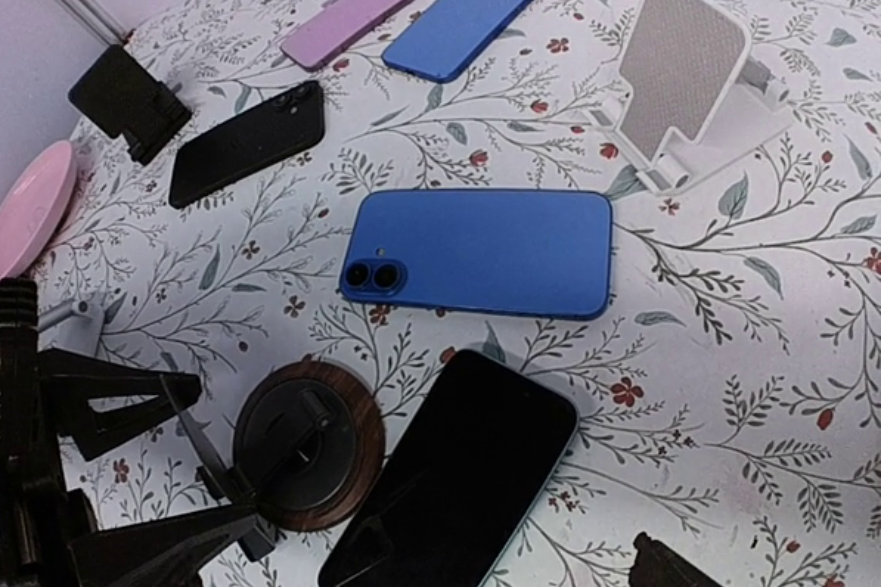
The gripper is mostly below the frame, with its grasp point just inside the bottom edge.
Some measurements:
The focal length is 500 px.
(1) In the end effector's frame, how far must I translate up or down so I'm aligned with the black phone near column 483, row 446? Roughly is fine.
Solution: 2 inches down
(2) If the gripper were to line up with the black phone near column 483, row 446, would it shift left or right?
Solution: Right
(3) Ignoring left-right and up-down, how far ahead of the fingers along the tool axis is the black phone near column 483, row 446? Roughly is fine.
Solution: 5 inches
